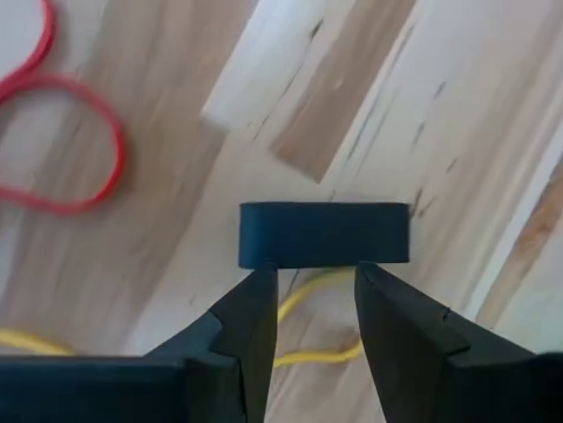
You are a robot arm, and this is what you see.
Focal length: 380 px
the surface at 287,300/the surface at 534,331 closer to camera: surface at 287,300
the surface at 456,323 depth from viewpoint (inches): 2.7
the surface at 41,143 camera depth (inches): 4.1
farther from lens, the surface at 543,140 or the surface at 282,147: surface at 543,140
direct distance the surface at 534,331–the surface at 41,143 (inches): 7.9
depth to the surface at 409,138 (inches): 5.2
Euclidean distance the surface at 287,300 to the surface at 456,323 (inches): 2.7
